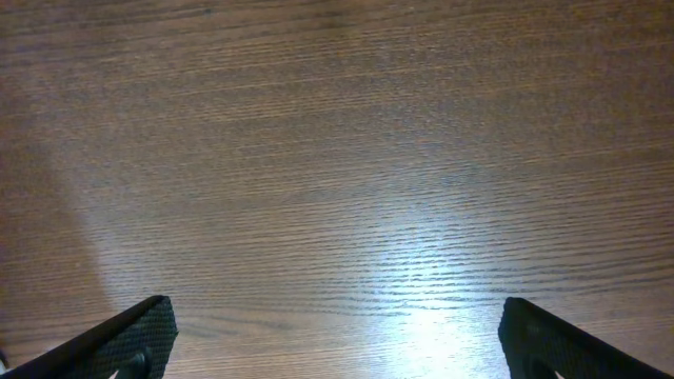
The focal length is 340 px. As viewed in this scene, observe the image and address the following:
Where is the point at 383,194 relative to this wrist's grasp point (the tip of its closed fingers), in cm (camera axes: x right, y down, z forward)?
(2.8, -3.1, 9.4)

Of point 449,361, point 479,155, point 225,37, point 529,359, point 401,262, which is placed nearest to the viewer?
point 529,359

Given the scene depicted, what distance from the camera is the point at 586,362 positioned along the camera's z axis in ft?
0.209

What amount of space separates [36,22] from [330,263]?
18.7cm

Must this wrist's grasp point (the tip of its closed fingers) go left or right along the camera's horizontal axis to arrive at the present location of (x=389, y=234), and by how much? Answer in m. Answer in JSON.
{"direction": "right", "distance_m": 0.032}

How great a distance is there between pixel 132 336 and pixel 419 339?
19.4 centimetres

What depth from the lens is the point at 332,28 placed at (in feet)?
0.522

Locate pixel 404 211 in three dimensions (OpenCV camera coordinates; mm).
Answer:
(40, 13, 193)

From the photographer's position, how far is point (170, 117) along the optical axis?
0.171 meters

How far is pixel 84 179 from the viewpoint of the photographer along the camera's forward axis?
0.182 metres

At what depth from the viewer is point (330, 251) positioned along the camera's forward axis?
7.90 inches

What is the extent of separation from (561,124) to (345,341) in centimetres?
18.1

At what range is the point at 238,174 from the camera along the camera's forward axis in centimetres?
18.3

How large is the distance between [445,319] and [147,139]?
0.206 m

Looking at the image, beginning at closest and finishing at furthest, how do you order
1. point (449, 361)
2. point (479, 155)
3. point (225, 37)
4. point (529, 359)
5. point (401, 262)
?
1. point (529, 359)
2. point (225, 37)
3. point (479, 155)
4. point (401, 262)
5. point (449, 361)

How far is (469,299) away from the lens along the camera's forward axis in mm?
216

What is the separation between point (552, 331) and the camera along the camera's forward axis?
0.073 m

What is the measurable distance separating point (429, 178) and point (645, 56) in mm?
119

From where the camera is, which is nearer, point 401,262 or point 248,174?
point 248,174

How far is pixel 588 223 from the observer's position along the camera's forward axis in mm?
199

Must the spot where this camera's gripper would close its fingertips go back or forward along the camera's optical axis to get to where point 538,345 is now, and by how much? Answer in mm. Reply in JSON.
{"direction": "back", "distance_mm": 18}

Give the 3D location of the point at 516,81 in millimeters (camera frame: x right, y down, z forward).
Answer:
(91, -53, 170)

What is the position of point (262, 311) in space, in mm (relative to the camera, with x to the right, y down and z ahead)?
(-45, 77, 214)

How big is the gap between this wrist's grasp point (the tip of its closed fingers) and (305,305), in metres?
0.126

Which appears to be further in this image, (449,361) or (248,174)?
(449,361)

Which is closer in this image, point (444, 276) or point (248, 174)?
point (248, 174)

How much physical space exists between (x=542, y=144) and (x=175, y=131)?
0.633 ft
